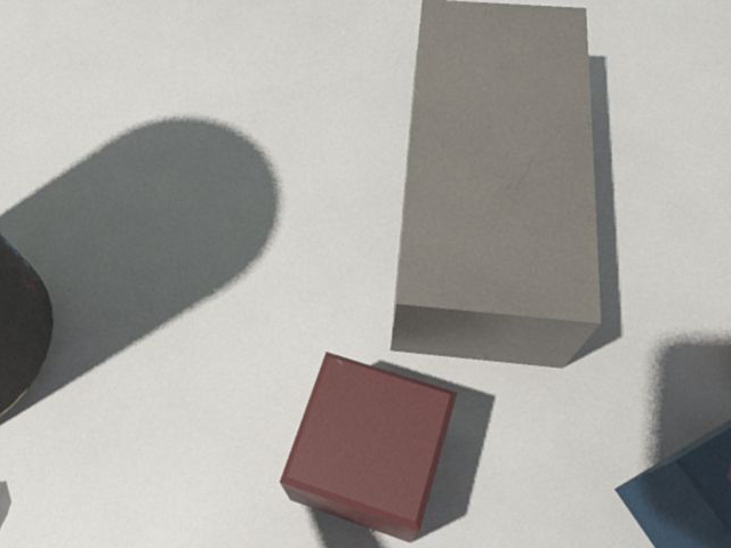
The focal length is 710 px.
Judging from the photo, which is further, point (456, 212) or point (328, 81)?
point (328, 81)

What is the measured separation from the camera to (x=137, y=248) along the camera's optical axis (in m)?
0.189

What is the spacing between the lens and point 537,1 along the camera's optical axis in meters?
0.228

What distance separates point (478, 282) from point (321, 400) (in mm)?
42

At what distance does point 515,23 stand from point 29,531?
171mm

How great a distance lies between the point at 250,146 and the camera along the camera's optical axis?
0.203 meters

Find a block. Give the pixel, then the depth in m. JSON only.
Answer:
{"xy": [369, 446], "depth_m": 0.139}

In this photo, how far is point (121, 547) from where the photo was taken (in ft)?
0.513

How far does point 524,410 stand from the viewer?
6.76 inches

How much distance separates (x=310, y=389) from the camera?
0.567ft

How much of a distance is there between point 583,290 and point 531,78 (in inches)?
2.25

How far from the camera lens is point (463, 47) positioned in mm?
180

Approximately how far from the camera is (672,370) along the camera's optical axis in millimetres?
176

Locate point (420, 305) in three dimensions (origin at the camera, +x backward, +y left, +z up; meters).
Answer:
(-0.150, -0.012, -0.007)

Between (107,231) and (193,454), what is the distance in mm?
68

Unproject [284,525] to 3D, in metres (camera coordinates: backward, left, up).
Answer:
(-0.159, 0.018, -0.057)
